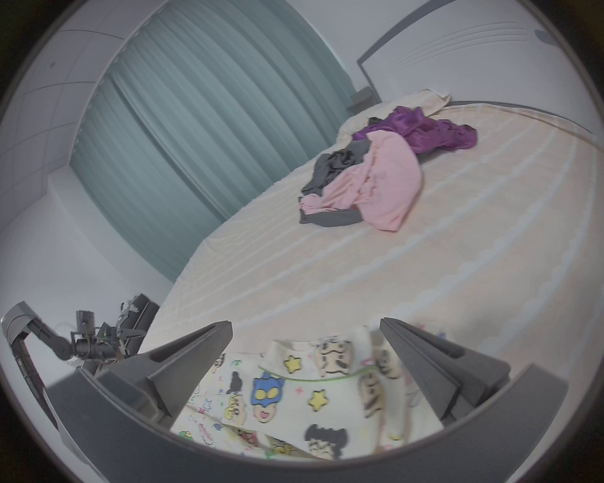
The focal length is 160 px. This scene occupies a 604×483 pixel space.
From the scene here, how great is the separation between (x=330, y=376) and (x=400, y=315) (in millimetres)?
94

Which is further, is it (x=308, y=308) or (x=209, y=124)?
(x=209, y=124)

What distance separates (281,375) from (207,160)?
1696 mm

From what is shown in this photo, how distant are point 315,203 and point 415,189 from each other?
217 mm

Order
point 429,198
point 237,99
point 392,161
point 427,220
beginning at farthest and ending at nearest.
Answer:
point 237,99
point 392,161
point 429,198
point 427,220

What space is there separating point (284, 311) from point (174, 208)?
189.9 cm

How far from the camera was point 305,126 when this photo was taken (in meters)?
1.225

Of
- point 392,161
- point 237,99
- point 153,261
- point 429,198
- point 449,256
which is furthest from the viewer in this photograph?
point 153,261

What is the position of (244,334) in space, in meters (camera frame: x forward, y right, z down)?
(0.261, -0.102, 0.165)

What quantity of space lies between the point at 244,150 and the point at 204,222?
874 millimetres

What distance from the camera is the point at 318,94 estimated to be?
1117 mm

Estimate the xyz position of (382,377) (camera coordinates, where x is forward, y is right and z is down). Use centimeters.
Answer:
(9.4, 6.2, 10.4)

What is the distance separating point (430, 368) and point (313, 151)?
1.570 metres

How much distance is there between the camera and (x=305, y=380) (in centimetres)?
13.2

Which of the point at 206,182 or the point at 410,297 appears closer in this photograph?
the point at 410,297

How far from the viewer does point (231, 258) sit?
581 mm

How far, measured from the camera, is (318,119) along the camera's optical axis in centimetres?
122.8

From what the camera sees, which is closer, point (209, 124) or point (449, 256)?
point (449, 256)

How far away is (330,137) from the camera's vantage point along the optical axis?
4.369 feet

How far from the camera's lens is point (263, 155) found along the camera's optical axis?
133.4 centimetres

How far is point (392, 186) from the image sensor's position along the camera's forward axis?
0.251 meters

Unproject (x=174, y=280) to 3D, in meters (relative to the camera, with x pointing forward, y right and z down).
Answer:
(2.074, -1.948, 0.585)

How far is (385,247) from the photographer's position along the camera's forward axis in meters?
0.222
